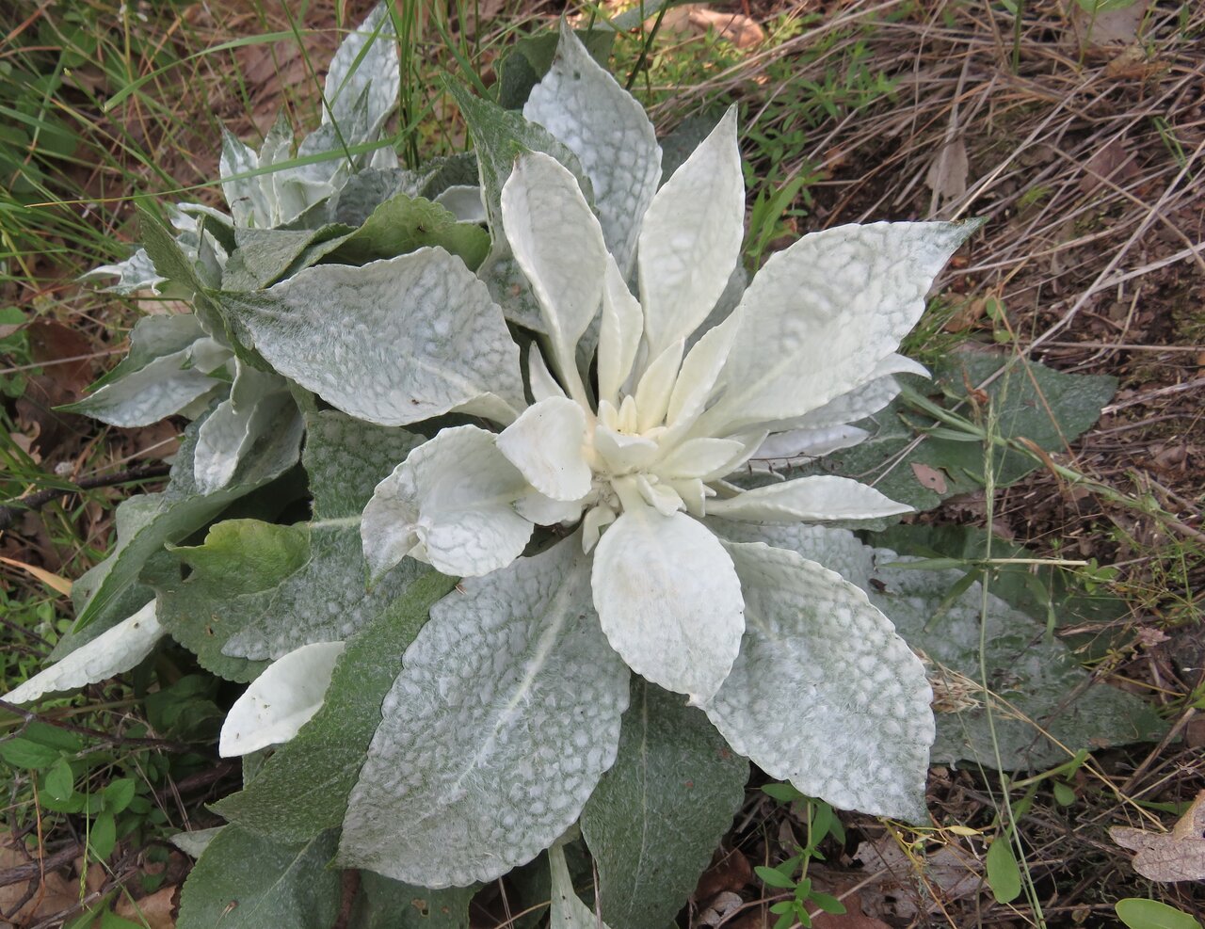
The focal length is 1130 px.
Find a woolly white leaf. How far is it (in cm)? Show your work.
Position in the image: (490, 729)
Opposite edges: (403, 878), (584, 563)
Span in pixels = sqrt((584 - 403)^2 + (878 - 563)^2) = 363 px
Real span ≈ 15.6 cm
Depth = focal length * real span / span in pixels = 1130 * 15.6 / 363 = 48.6 cm
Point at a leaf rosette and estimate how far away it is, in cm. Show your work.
Position in the image: (611, 481)
Opposite edges: (551, 842), (587, 53)
Span in pixels = sqrt((587 - 551)^2 + (842 - 53)^2) = 790 px
Real span ≈ 34.9 cm
Depth = focal length * real span / span in pixels = 1130 * 34.9 / 790 = 49.9 cm
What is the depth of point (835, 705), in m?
0.49
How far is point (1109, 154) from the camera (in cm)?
70.8
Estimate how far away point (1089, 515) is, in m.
0.64
